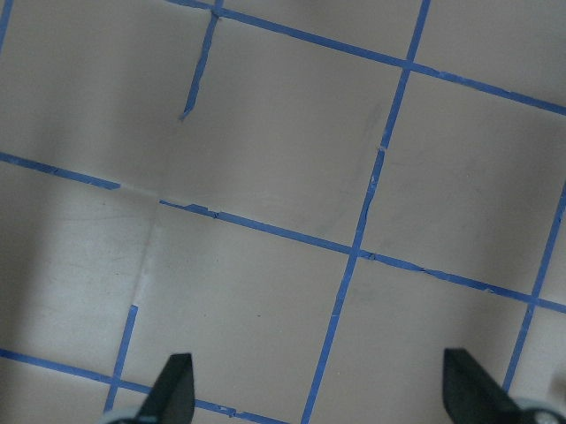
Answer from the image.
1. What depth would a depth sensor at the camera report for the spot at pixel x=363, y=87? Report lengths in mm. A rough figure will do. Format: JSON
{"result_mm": 505}
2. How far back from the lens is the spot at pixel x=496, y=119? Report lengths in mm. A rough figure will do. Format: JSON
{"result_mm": 510}
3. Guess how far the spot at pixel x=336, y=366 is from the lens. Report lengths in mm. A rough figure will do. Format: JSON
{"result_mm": 523}
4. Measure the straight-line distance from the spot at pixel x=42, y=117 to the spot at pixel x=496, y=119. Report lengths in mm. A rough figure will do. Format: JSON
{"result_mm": 559}
